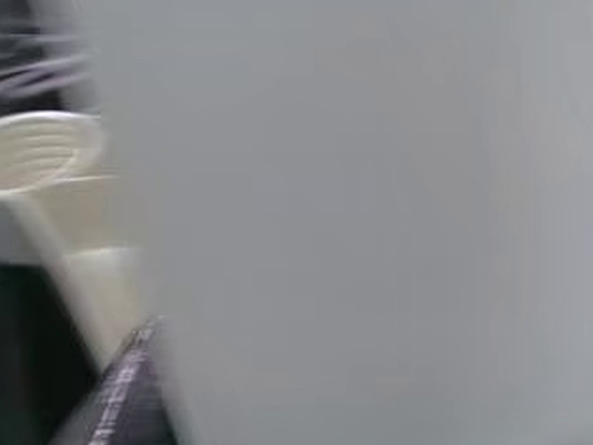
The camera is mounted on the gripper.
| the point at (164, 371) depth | 65 mm |
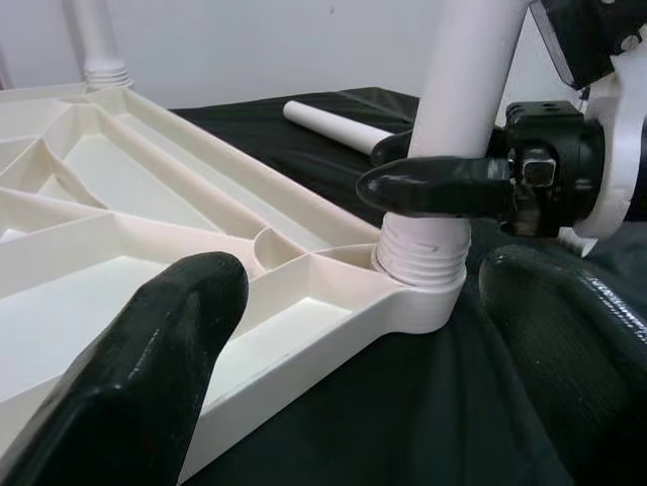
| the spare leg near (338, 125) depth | 434 mm |
